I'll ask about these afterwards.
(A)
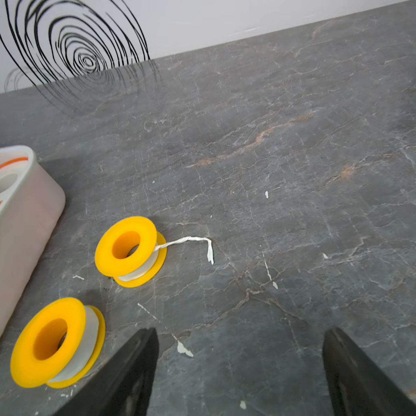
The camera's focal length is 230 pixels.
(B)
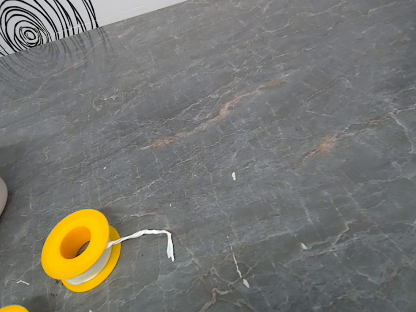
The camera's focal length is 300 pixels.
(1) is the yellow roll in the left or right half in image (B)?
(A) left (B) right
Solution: (A)
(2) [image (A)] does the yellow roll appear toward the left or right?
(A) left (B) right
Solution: (A)
